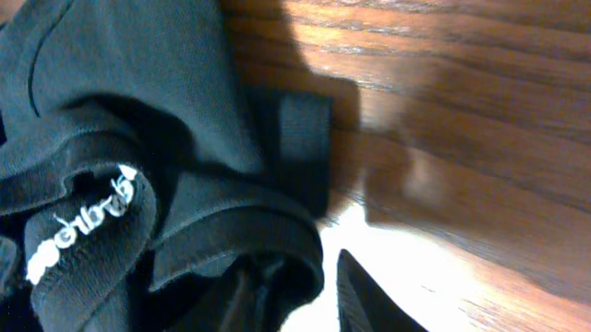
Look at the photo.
The nearer to the camera, of pixel (177, 65) and pixel (27, 75), is pixel (177, 65).
Seen from the camera, pixel (139, 112) lies at a depth of 10 cm.
The estimated depth of pixel (277, 77) from the camera is 11 cm.
The z-distance from the camera to pixel (265, 153) is 10 cm.
The camera is separated from pixel (404, 182) by 10 cm.
